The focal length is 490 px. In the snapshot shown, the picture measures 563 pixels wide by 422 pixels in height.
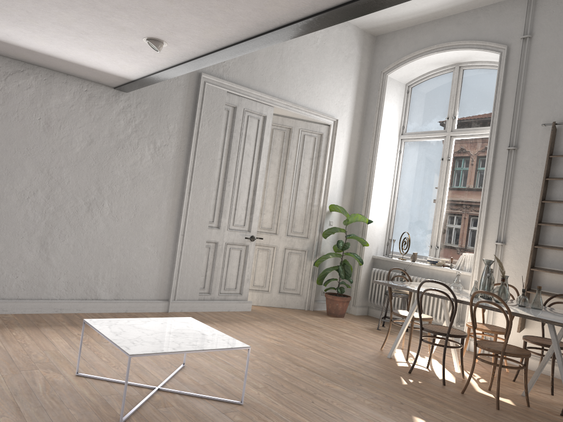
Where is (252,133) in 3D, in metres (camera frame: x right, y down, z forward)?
(-0.39, -1.09, 6.53)

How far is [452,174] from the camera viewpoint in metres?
7.06

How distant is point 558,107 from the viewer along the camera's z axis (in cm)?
553

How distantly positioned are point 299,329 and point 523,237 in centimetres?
284

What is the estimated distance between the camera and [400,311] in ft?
17.9

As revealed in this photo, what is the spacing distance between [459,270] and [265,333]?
2800 millimetres

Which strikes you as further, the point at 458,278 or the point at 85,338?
the point at 458,278

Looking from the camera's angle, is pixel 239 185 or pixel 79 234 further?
pixel 239 185

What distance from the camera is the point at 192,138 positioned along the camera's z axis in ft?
19.4

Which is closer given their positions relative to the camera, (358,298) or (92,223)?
(92,223)

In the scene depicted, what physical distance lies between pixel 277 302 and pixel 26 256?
3518 millimetres

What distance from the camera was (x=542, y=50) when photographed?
5.75 meters

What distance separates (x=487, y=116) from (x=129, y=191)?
485cm

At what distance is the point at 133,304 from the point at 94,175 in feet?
5.04

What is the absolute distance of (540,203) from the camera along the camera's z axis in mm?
5471

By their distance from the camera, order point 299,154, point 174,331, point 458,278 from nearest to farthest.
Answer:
point 174,331, point 458,278, point 299,154

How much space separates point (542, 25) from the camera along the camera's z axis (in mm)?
5784

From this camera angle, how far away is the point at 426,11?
6791 millimetres

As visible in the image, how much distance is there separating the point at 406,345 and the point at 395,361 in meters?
0.91

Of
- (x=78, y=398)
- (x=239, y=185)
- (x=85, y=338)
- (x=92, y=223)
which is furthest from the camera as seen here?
(x=239, y=185)

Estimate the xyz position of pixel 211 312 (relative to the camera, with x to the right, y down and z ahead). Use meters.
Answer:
(-0.89, 1.24, 6.17)

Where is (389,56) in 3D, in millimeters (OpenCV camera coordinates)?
(1675, -2457, 7561)

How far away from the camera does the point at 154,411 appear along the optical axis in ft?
9.80
